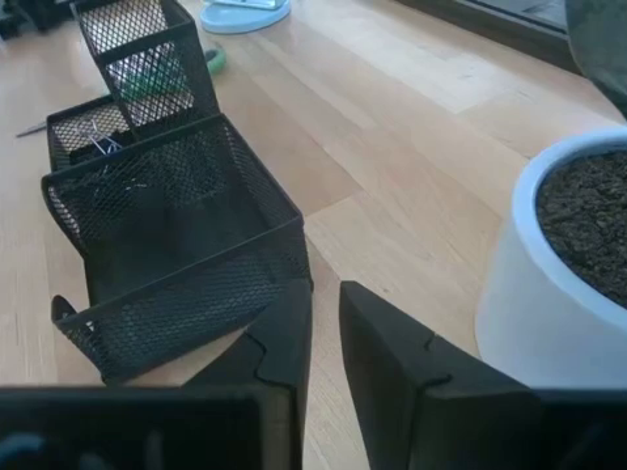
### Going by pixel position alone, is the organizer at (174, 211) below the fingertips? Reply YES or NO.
NO

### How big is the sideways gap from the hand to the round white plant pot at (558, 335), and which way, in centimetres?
right: 7.0

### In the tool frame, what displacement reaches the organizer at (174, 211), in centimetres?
left: 8.1, down: 2.2, forward: 15.6

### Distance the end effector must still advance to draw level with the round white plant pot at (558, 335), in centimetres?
1.2

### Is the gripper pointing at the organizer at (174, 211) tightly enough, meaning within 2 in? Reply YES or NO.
NO

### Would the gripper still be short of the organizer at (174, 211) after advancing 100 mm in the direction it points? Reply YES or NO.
YES

